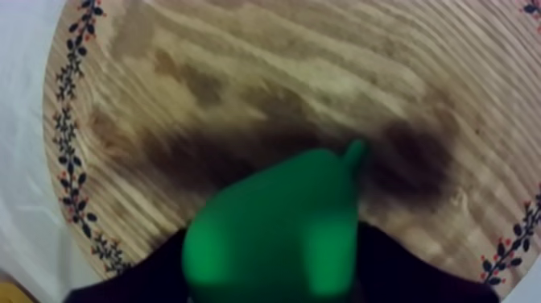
Check which of the spot at (385, 118) and the spot at (155, 232) is farther from the camera. -> The spot at (155, 232)
Check which of the spot at (481, 230) and the spot at (62, 89) is farther from the camera. -> The spot at (62, 89)
Check which of the spot at (522, 76) and the spot at (95, 44) is farther from the camera. -> The spot at (95, 44)
Measure how far the spot at (481, 230) and the spot at (500, 52) are from each other. -> 100mm
Estimate how far from the lens the spot at (500, 52) is. -> 129mm
Give me the direct distance from the spot at (522, 76) to the spot at (385, 118). -> 90mm
